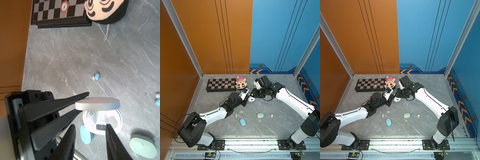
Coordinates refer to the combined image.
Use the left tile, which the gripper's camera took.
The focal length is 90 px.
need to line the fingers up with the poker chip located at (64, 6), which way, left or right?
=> left
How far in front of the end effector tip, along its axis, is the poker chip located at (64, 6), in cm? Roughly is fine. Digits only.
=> 33
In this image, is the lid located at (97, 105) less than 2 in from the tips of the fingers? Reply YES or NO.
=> YES
